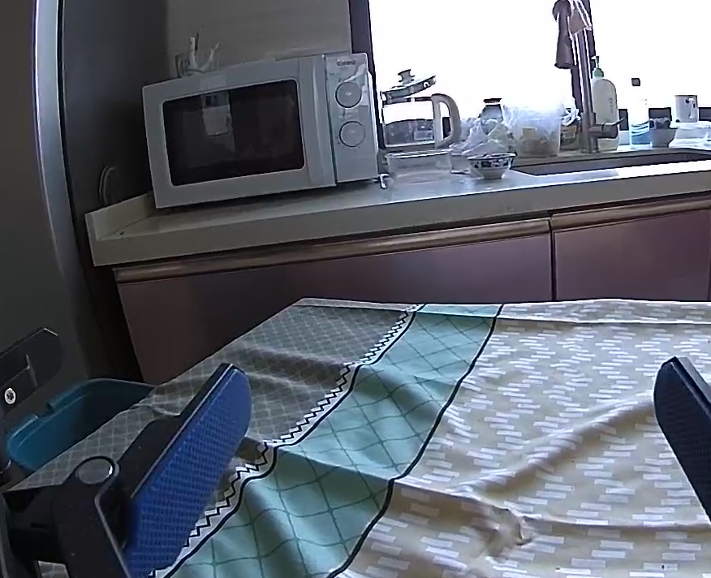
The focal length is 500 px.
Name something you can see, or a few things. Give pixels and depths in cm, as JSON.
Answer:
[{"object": "cloth", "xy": [569, 439], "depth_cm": 28.4}]

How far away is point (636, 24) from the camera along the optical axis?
127.0cm

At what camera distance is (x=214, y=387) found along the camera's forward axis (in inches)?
4.01

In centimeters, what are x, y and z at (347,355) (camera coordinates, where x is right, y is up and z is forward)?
(-0.8, -6.1, 45.1)

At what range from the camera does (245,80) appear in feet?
2.815

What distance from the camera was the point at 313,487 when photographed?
0.936 ft

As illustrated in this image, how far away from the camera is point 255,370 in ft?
1.457

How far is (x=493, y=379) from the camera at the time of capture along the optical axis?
0.374 meters

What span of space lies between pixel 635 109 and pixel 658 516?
1.335 metres

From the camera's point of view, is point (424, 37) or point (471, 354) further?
point (424, 37)

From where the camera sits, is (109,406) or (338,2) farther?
(338,2)

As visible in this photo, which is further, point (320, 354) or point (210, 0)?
point (210, 0)

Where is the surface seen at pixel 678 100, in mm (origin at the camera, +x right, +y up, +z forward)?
(956, 557, 1190)

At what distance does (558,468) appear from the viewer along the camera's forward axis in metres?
0.261

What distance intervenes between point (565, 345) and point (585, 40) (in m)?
1.074

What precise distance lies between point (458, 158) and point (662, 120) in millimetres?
678

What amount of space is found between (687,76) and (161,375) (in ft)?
5.816

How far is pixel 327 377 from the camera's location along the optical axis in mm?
416
